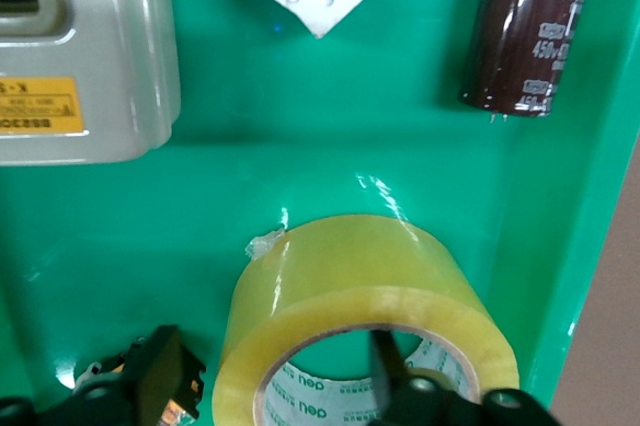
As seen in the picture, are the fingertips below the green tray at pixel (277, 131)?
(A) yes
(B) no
A
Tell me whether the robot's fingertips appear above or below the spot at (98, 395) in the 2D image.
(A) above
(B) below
A
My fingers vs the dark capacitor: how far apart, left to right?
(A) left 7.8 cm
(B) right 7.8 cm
B
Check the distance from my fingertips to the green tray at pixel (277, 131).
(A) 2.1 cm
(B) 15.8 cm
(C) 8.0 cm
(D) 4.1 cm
C
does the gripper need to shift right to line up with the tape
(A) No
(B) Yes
B
